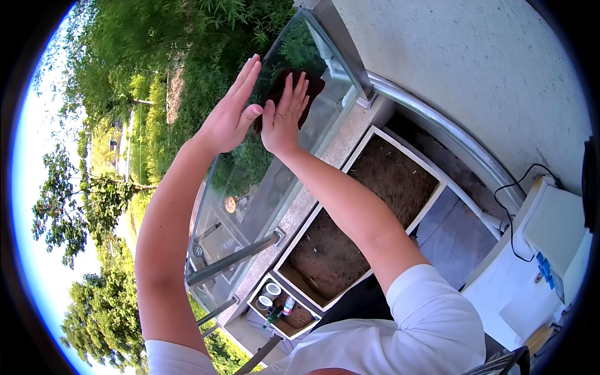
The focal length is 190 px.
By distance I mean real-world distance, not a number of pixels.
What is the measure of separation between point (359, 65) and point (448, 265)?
52.50 inches

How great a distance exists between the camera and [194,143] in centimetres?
26.1

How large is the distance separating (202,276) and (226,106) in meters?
0.60

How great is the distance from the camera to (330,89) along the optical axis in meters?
1.36

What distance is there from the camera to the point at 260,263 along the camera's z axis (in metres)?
1.14

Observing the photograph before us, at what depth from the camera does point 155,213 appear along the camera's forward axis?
214mm

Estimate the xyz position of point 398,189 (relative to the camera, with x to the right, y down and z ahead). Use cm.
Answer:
(46.4, 2.1, 87.6)

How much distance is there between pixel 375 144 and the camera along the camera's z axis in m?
0.91

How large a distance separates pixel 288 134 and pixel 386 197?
0.70m

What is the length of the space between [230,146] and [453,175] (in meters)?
1.27

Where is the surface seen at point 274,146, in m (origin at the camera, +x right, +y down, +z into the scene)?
(-0.060, -0.077, 0.368)

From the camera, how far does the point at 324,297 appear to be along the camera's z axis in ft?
3.64

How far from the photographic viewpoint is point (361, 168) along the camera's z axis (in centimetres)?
96.0

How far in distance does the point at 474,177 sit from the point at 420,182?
0.57 m

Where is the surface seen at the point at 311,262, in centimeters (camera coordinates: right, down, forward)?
(3.7, 49.5, 116.5)

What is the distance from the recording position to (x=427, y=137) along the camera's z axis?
3.361ft

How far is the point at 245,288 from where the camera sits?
50.51 inches

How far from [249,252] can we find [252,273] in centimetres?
46.9
